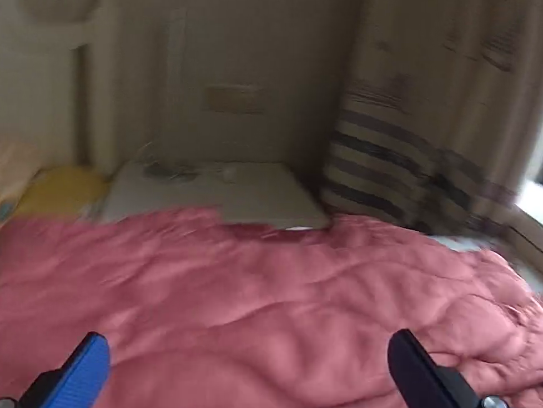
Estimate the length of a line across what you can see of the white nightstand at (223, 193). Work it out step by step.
Real size ≈ 55.0 cm
Opposite edges: (110, 188), (311, 197)
Size in the image = √((311 − 110)² + (197 − 188)²) = 201 px
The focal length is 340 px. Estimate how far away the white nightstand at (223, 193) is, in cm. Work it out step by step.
Depth = focal length × real size ÷ size in the image = 340 × 55.0 ÷ 201 = 93.0 cm
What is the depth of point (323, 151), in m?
1.115
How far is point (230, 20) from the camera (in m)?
0.855
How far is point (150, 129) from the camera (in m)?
0.975
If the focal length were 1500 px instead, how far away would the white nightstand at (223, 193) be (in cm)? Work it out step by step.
Depth = focal length × real size ÷ size in the image = 1500 × 55.0 ÷ 201 = 410.4 cm
